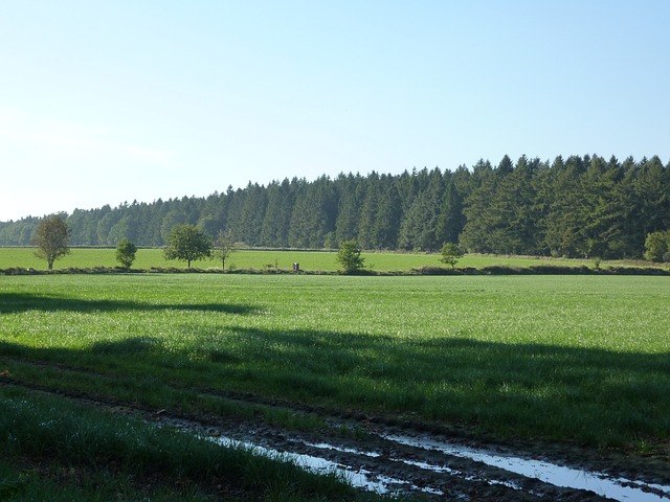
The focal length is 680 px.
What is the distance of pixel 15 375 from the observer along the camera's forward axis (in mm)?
14297

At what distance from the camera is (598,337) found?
864 inches

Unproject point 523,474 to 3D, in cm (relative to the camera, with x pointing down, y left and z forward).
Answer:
(277, -234, 844)

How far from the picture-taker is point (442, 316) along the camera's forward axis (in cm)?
2952

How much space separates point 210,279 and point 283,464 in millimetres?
65949

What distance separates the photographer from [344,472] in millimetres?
8164

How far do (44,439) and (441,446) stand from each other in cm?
534

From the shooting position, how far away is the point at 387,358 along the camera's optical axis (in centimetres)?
1655

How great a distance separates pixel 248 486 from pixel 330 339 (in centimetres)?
1237

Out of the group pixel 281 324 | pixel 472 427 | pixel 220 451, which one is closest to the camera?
pixel 220 451

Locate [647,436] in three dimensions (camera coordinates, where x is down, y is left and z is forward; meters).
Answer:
(2.80, -4.71, 10.27)

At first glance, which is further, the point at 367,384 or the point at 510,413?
the point at 367,384

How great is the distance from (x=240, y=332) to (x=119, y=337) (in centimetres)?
368

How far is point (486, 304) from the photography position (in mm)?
38281

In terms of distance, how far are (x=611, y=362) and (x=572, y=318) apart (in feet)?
45.6

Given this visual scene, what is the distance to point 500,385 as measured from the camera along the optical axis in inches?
530

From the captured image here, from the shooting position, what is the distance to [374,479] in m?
8.02

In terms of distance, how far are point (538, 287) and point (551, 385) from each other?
52.4 metres

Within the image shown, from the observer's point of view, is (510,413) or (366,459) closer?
(366,459)

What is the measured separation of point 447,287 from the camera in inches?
2393

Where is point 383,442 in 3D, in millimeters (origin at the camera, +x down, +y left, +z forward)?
(2734, -693, 9695)

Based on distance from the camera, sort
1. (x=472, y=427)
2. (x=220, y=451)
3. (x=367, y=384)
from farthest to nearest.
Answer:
(x=367, y=384) > (x=472, y=427) > (x=220, y=451)

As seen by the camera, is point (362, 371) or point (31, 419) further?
point (362, 371)
